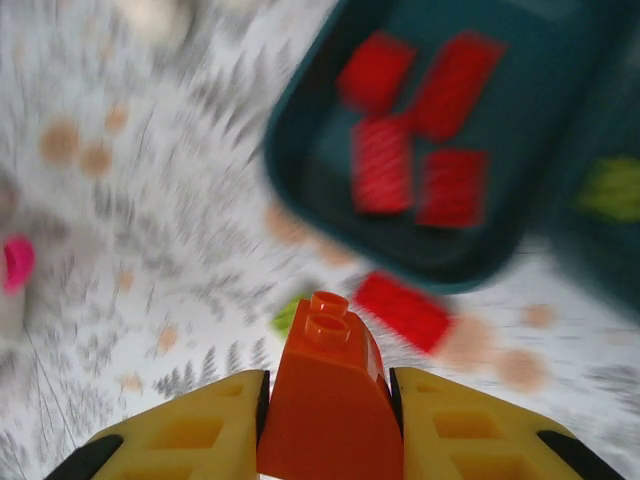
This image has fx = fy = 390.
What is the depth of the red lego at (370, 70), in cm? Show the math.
Physical size: about 3.8 cm
Edges: (350, 60), (401, 86)
Size in the image = sqrt((401 - 350)^2 + (86 - 60)^2) = 57 px
Distance from the camera = focal length * physical size / size in the image = 390 * 3.8 / 57 = 26.0 cm
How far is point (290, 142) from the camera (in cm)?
25.7
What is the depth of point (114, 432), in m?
0.06
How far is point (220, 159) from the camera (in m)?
0.31
